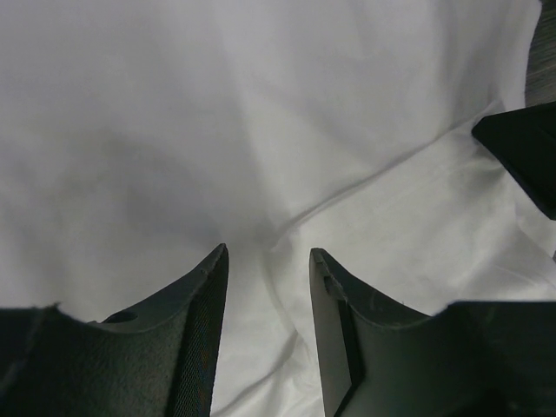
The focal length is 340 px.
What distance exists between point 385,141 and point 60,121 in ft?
0.505

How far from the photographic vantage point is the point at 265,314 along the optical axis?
0.177 metres

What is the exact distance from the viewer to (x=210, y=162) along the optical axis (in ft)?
0.497

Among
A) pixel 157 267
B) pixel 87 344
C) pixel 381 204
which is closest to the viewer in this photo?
pixel 87 344

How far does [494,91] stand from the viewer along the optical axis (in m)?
0.217

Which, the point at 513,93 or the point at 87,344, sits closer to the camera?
the point at 87,344

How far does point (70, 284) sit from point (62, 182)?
0.042 meters

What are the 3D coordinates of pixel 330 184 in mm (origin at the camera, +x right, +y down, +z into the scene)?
(27, -14, 179)

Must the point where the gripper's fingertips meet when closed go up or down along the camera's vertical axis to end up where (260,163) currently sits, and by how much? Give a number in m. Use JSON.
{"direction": "up", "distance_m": 0.040}

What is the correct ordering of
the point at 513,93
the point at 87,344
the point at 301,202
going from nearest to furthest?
1. the point at 87,344
2. the point at 301,202
3. the point at 513,93

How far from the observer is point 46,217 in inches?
5.09

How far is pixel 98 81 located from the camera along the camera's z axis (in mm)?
128

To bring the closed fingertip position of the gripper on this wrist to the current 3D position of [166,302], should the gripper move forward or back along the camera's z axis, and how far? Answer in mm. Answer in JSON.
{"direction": "back", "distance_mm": 66}

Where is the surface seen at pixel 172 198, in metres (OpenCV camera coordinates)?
(-0.046, -0.005, 0.148)

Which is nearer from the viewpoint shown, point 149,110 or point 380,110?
point 149,110

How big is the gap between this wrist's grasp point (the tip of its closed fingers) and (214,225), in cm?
3.0

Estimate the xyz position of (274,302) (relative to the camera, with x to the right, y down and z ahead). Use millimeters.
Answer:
(-2, 48, 178)

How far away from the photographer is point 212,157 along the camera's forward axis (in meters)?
0.151

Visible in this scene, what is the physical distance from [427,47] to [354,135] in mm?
68

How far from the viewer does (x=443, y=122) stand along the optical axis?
0.204m

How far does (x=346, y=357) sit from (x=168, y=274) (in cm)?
10.1

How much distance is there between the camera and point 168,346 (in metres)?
0.062

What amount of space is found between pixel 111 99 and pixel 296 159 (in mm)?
84

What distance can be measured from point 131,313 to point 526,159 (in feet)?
0.647

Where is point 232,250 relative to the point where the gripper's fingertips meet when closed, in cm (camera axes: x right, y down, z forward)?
(-1.9, 0.1, 1.4)

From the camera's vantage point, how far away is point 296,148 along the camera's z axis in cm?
16.7

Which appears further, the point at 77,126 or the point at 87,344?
the point at 77,126
